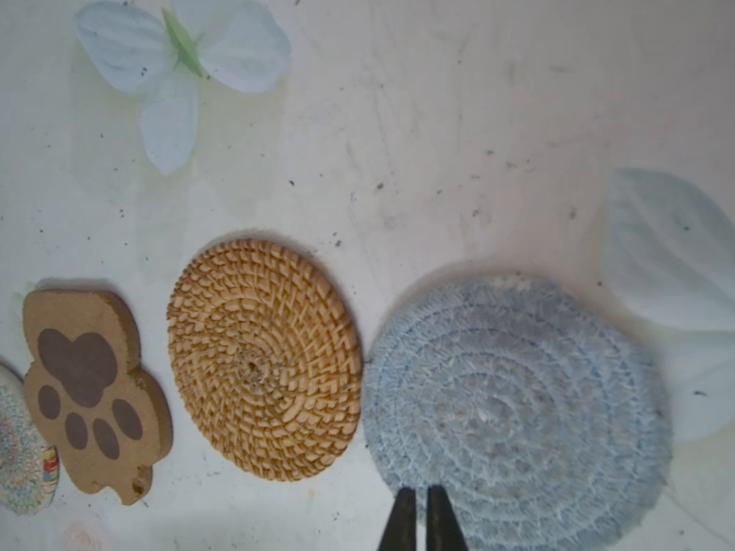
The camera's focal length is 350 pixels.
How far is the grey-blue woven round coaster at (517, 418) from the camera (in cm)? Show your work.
Real size ≈ 11.2 cm
Edges: (384, 323), (646, 513)
Apparent size = √((646 − 384)² + (513 − 323)²) = 324 px
Distance = focal length × real size ÷ apparent size = 350 × 11.2 ÷ 324 = 12.1 cm
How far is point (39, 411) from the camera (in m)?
0.222
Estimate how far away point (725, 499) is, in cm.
11.4
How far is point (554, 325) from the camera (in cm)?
11.8
